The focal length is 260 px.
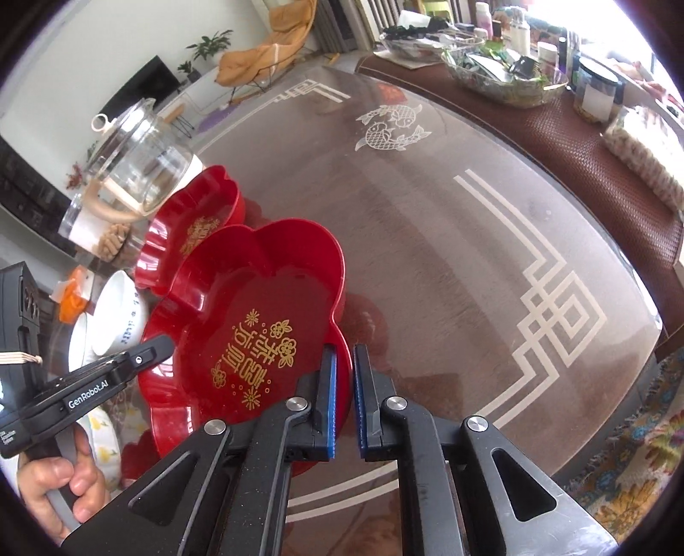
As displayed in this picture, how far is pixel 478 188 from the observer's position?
197 mm

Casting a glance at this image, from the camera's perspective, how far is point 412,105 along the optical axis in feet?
0.90

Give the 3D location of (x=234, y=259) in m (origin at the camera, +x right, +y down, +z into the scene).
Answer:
(-0.079, -0.018, 0.190)

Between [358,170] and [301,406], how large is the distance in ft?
0.77

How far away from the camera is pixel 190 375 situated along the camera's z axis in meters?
0.17

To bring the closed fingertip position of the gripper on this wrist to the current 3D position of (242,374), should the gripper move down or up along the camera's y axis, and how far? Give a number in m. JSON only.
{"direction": "down", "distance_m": 0.022}

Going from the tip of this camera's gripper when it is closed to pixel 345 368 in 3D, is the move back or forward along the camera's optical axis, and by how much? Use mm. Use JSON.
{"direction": "back", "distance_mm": 23}

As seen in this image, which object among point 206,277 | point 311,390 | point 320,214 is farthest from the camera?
point 320,214

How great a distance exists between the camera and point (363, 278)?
7.93 inches

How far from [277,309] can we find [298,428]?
10.1cm

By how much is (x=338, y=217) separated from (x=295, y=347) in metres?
0.13

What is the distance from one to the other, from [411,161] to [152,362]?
11.22 inches

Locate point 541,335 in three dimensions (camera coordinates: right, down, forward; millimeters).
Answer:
(139, 36, 138)

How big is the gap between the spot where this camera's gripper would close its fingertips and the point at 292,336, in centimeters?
3.6

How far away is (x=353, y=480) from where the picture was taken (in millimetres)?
142

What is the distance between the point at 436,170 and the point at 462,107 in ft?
0.86

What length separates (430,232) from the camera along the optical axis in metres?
0.20

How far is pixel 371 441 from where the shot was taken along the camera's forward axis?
0.214 ft

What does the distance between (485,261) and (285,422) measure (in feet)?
0.56

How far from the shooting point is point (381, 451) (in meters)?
0.06

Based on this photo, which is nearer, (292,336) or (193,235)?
(292,336)

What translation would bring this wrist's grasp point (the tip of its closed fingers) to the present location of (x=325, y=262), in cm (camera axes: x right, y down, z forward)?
(-0.8, -4.8, 1.8)

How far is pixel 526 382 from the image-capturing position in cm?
13.1

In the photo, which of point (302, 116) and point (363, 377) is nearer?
point (363, 377)

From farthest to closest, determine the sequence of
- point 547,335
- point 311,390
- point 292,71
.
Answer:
point 292,71
point 547,335
point 311,390

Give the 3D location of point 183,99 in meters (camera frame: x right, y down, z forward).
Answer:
(-1.477, -1.752, 1.728)

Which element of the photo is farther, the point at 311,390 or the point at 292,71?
the point at 292,71
